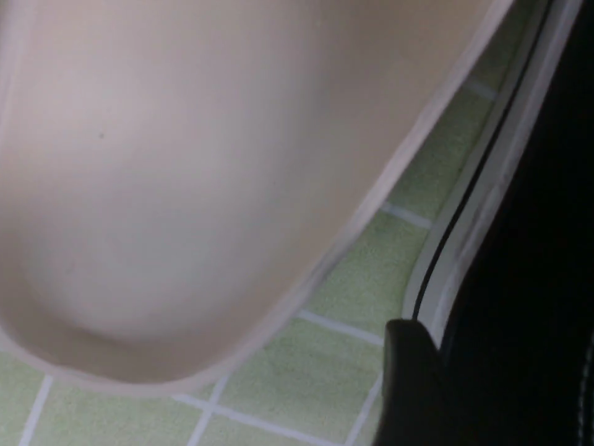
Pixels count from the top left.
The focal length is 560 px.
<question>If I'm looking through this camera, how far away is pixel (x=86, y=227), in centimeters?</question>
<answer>That's 14.5 cm.</answer>
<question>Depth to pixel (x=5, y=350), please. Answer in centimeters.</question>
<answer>About 15.0 cm from the camera.</answer>
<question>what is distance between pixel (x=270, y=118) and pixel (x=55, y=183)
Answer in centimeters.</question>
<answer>That's roughly 5.8 cm.</answer>
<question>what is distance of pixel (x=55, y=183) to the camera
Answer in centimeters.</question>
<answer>It's 14.1 cm away.</answer>
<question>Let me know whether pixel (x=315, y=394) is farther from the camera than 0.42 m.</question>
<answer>No</answer>
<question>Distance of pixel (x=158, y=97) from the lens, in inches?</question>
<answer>5.5 in, roughly.</answer>
